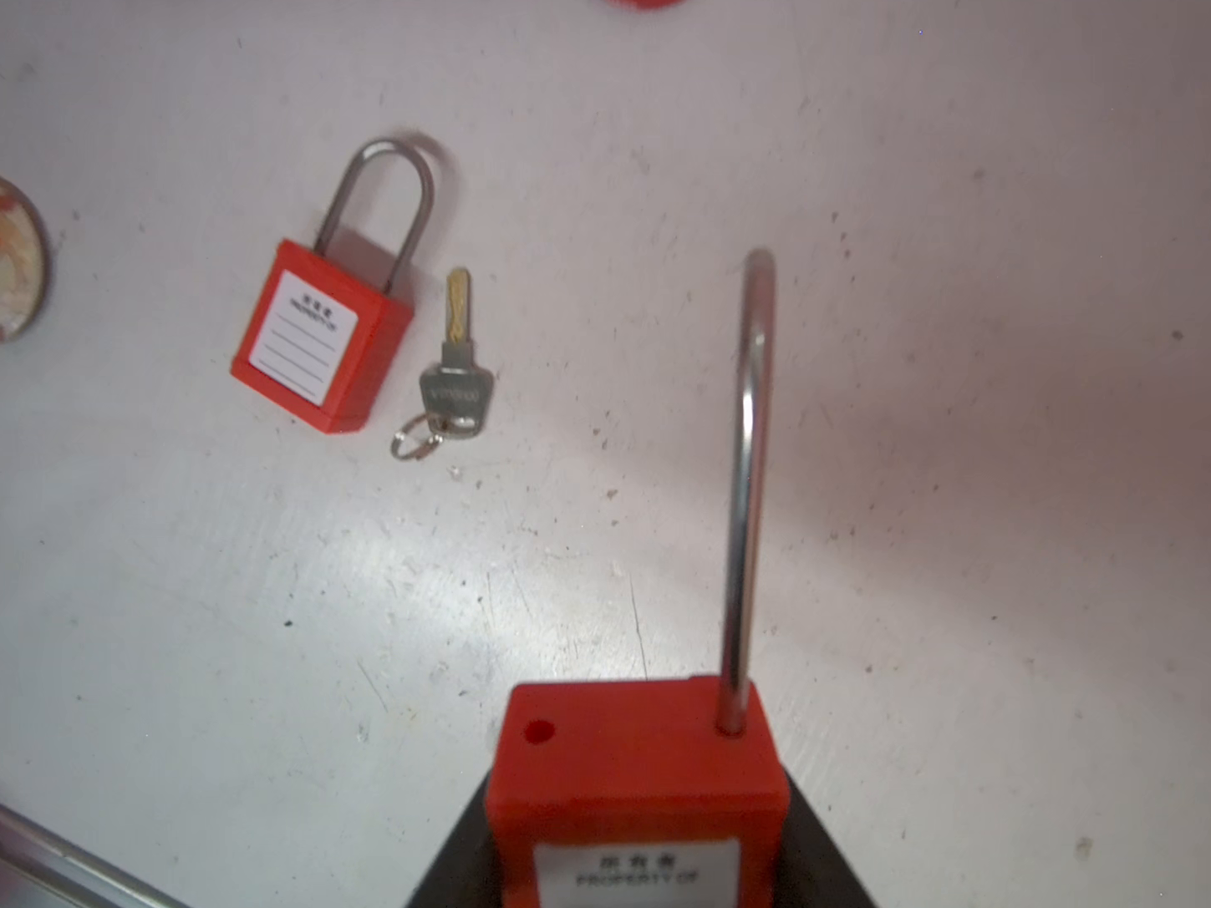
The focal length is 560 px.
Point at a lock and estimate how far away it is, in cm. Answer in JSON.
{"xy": [328, 327], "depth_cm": 17.5}
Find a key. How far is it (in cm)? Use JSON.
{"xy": [456, 387], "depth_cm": 19.0}
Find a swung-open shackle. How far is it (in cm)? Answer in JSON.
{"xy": [384, 147], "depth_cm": 18.5}
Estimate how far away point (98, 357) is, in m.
0.205
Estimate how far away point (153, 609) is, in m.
0.215
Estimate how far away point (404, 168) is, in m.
0.187
